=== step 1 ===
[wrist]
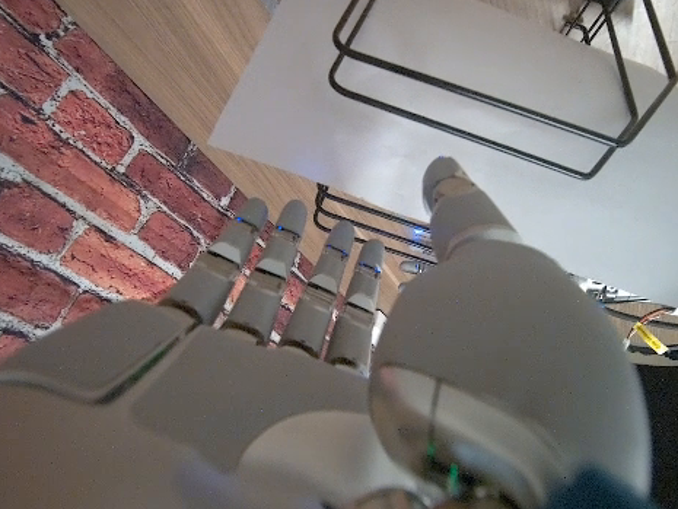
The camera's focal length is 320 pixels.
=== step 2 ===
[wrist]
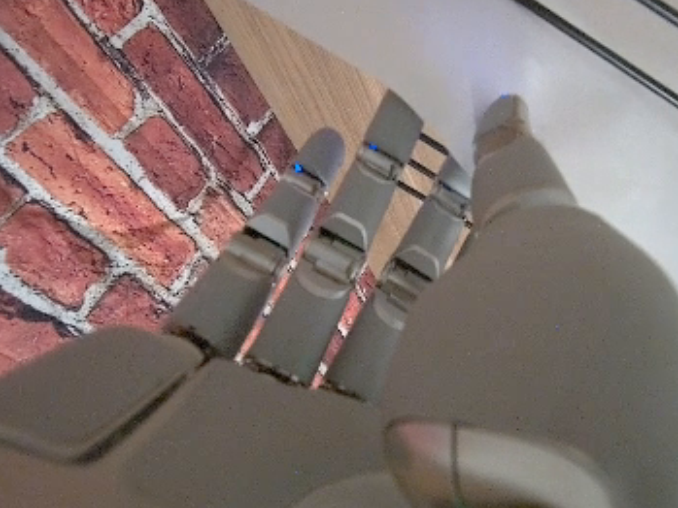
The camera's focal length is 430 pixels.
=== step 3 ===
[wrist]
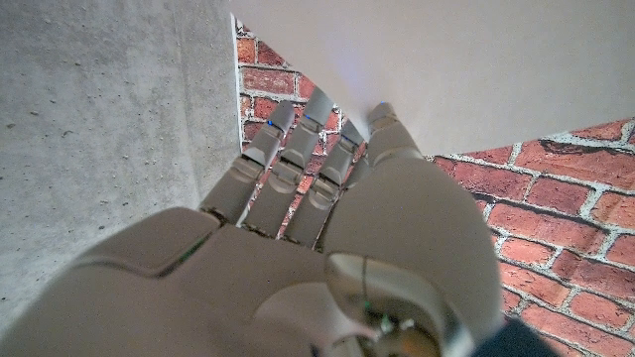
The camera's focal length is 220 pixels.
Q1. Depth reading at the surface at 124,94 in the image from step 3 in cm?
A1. 42.2 cm.

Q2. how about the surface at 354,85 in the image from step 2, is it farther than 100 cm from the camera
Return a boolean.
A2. False

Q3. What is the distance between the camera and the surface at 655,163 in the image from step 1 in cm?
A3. 20.3 cm.

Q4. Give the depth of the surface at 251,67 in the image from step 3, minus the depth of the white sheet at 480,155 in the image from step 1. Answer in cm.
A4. 44.9 cm.

